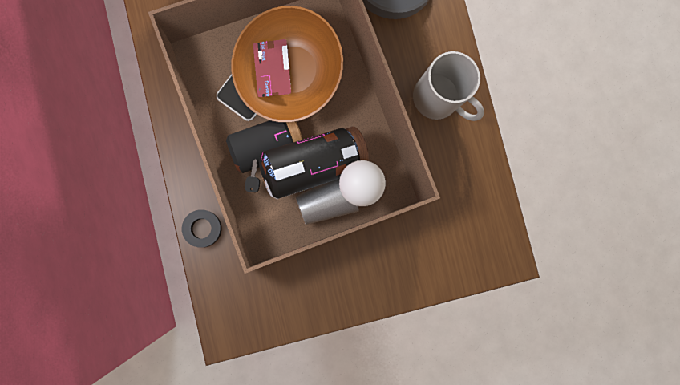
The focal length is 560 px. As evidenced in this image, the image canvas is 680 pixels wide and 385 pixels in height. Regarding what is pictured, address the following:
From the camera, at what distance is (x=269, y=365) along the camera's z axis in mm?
1779

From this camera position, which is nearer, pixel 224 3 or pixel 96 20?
pixel 224 3

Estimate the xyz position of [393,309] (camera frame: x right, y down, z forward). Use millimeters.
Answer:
(87, 191, 909)

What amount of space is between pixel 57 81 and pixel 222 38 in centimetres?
53.0

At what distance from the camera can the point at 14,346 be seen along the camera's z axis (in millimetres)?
803

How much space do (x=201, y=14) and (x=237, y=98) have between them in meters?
0.14

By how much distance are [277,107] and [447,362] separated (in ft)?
4.11

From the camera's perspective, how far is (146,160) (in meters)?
1.81

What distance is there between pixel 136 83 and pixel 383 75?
1.24 meters

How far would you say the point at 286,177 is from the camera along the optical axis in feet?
2.59

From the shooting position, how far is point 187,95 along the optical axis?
862mm

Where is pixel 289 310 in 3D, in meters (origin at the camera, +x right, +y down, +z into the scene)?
(-0.081, 0.189, 0.896)

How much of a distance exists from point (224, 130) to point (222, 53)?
0.13m

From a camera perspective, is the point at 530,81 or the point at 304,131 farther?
the point at 530,81

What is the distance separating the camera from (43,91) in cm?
114.3

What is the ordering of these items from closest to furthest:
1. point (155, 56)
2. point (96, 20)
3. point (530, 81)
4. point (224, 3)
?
1. point (224, 3)
2. point (155, 56)
3. point (96, 20)
4. point (530, 81)

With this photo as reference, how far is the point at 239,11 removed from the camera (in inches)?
35.37

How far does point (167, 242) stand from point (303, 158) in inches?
44.54

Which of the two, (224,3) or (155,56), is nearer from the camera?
(224,3)

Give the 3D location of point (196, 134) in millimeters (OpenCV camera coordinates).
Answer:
(-204, -83, 790)

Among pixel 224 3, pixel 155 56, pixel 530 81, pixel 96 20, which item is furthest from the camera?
pixel 530 81

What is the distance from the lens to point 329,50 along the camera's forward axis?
86.5cm

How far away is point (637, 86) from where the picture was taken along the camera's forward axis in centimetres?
196.7
